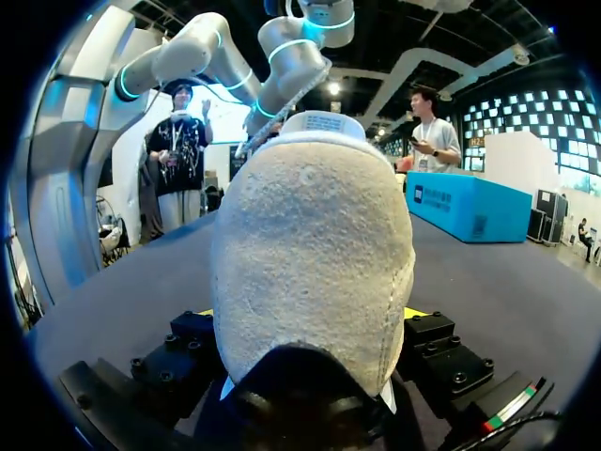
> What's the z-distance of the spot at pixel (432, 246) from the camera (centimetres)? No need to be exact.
The spot at pixel (432, 246) sits 32 centimetres from the camera.
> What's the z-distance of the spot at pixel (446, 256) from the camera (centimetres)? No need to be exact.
The spot at pixel (446, 256) sits 27 centimetres from the camera.
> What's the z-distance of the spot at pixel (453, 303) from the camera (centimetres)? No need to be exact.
The spot at pixel (453, 303) sits 16 centimetres from the camera.
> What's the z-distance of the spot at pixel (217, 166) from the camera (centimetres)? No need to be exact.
The spot at pixel (217, 166) sits 352 centimetres from the camera.
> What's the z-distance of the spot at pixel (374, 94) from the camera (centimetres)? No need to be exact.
The spot at pixel (374, 94) sits 498 centimetres from the camera.
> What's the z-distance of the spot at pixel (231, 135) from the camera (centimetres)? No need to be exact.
The spot at pixel (231, 135) sits 163 centimetres from the camera.
